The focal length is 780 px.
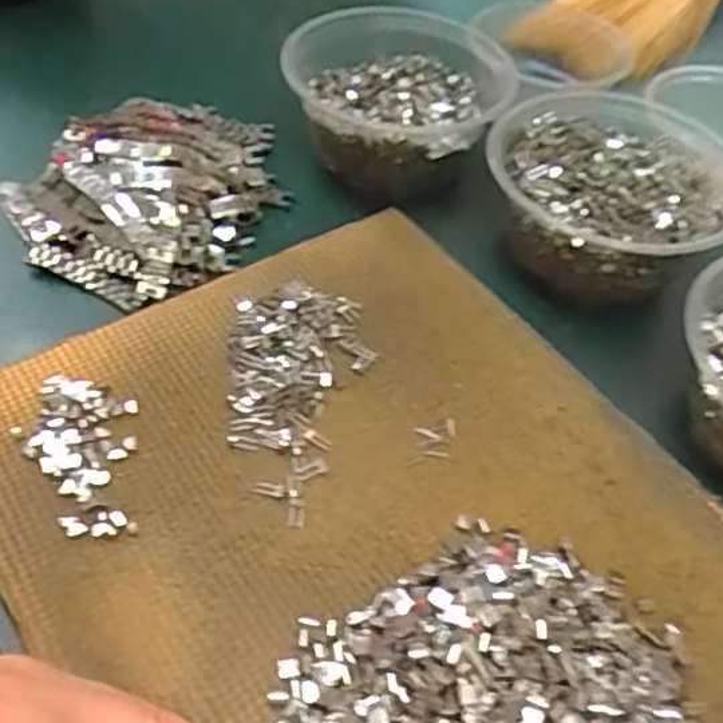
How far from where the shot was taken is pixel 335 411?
35.4 centimetres

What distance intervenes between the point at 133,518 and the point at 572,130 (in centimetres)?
29.7

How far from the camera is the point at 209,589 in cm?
29.5

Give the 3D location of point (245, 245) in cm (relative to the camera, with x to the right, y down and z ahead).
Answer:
(-6.4, -6.4, 42.9)

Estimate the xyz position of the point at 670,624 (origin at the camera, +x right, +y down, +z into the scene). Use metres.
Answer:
(0.120, 0.102, 0.301)

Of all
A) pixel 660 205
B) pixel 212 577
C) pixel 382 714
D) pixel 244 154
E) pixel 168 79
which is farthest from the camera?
pixel 168 79

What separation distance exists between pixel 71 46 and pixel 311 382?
525 mm

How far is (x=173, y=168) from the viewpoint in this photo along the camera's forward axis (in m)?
0.421

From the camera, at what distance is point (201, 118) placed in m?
0.464

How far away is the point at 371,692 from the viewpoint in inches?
10.55

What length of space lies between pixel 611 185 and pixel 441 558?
206mm

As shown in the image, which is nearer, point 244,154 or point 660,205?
point 660,205

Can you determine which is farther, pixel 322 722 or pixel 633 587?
pixel 633 587

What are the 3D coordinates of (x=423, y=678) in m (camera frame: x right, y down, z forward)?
(0.021, 0.108, 0.265)

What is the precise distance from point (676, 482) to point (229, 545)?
19.4cm

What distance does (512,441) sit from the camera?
0.351 m

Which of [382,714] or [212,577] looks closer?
[382,714]

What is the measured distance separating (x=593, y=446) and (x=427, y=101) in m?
0.246

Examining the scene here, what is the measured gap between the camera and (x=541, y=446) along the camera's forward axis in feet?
1.150

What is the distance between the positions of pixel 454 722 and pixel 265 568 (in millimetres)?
91

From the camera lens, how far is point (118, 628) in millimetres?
284

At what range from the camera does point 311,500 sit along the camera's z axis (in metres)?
0.324

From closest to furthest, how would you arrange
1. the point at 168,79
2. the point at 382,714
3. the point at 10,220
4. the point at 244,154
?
1. the point at 382,714
2. the point at 10,220
3. the point at 244,154
4. the point at 168,79
